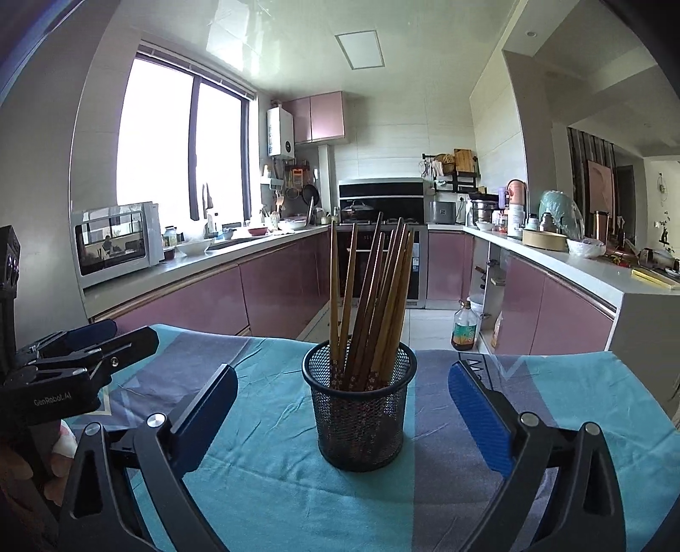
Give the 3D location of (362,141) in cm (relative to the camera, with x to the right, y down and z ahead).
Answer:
(22.3, -165.1, 246.6)

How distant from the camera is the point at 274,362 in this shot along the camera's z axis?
355mm

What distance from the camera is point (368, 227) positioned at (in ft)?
7.37

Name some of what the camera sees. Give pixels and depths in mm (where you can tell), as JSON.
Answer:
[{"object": "microwave", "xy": [115, 242]}, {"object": "oil bottle", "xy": [463, 329], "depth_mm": 1581}, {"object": "black mesh holder", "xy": [361, 416]}]

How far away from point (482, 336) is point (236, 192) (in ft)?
7.53

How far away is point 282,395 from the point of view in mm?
292

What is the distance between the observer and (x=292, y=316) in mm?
1711

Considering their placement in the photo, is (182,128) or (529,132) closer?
(529,132)

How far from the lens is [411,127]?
2.28 metres

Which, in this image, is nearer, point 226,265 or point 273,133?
point 226,265

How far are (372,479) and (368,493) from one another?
1.6 centimetres

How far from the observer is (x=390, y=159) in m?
2.47

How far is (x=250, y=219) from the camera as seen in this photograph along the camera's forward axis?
88.40 inches

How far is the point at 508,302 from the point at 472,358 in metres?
1.01

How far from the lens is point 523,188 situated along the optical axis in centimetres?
125.0

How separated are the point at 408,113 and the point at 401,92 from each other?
0.834 feet

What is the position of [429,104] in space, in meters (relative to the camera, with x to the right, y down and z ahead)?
(0.932, -2.029, 2.129)

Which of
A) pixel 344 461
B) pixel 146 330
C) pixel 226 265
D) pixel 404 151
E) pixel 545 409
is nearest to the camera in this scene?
pixel 146 330
